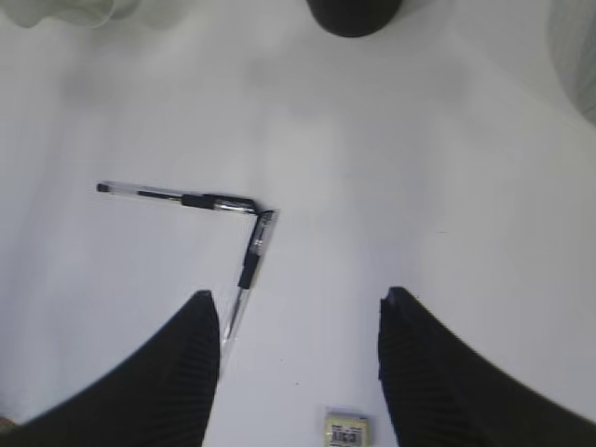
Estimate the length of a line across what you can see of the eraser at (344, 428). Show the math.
Real size ~ 3.6 cm
Opposite edges: (324, 428), (372, 428)
Apparent size = 372 - 324 = 48 px
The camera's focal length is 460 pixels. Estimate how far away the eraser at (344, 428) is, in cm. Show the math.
Depth = focal length * real size / apparent size = 460 * 3.6 / 48 = 34.5 cm
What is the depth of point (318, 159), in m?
0.376
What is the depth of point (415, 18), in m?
0.365
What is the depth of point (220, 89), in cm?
40.0
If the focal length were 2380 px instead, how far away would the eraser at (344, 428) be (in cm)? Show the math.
Depth = focal length * real size / apparent size = 2380 * 3.6 / 48 = 178.5 cm
